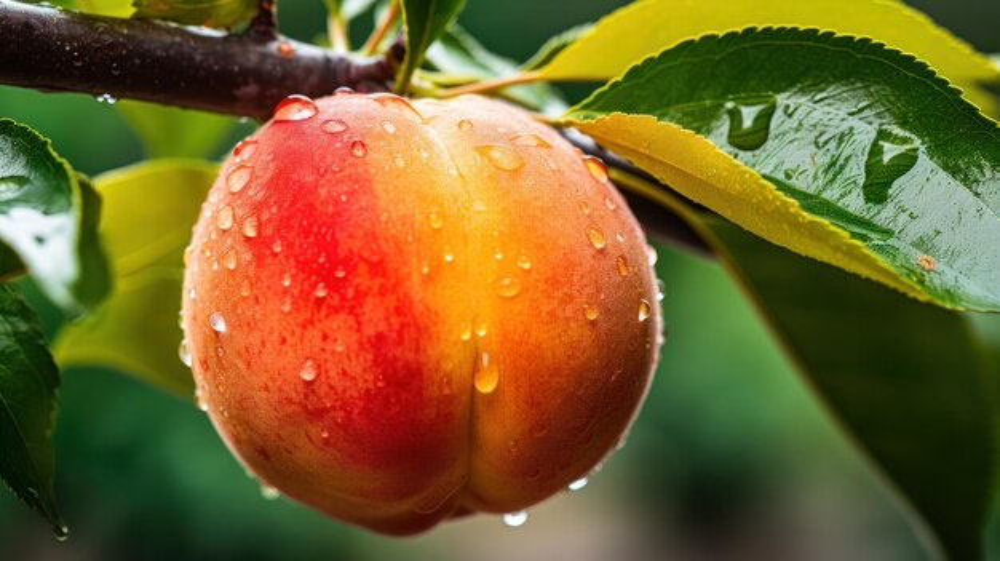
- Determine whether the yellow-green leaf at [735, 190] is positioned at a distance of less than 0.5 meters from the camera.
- Yes.
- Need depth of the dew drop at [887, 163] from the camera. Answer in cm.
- Somewhere near 25.5 centimeters.
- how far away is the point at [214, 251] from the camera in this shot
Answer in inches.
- Roughly 10.3 inches from the viewpoint.
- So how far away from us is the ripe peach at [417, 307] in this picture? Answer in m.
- The depth is 0.254 meters.
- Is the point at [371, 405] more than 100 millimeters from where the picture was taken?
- Yes.
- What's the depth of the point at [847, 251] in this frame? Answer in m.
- The camera is 0.241 meters from the point at [847, 251].
